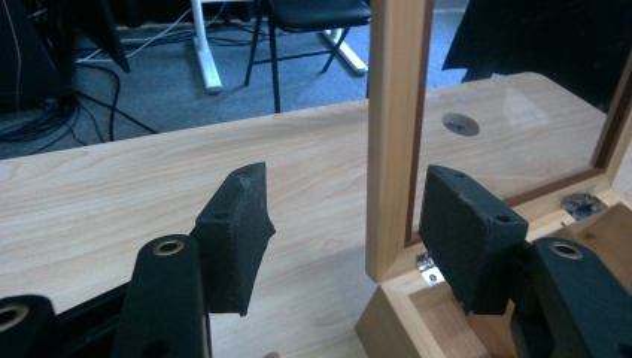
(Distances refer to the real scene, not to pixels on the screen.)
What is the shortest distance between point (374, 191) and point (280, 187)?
0.557 ft

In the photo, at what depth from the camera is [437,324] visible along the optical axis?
237 millimetres

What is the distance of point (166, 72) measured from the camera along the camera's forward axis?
149.6 centimetres

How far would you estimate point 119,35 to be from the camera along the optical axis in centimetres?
168.1

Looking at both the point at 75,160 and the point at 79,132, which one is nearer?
the point at 75,160

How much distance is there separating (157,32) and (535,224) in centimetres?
199.1

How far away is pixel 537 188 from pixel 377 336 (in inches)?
5.98

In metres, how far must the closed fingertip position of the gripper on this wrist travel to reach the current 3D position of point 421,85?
0.07

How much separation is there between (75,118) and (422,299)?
4.811ft

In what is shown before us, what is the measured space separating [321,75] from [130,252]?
145.3 centimetres

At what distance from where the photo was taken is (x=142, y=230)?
0.27m

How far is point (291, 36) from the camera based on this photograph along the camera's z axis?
1812 mm

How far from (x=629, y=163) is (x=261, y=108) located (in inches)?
47.15

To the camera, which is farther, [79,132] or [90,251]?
[79,132]

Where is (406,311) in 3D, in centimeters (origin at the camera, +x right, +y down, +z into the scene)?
(4.9, 7.1, 17.4)

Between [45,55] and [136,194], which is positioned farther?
[45,55]

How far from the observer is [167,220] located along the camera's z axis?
0.28 metres

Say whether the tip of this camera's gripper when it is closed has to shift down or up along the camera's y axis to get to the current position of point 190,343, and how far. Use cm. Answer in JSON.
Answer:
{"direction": "down", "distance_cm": 1.7}

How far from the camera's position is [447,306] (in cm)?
24.5

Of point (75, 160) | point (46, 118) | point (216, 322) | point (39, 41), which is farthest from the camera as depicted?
point (46, 118)

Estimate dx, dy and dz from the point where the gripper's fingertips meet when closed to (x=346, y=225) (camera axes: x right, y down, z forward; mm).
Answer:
(18, 35, 183)

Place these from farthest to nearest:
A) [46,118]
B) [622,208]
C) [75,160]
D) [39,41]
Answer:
[46,118]
[39,41]
[75,160]
[622,208]

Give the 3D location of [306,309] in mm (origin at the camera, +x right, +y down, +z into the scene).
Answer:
(-7, 98, 242)

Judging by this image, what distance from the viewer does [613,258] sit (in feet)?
0.88

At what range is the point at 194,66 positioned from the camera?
155.0 cm

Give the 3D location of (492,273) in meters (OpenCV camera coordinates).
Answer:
(0.041, 0.022, 0.075)

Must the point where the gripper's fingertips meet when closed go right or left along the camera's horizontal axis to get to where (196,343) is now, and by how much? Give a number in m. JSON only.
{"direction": "left", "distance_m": 0.027}
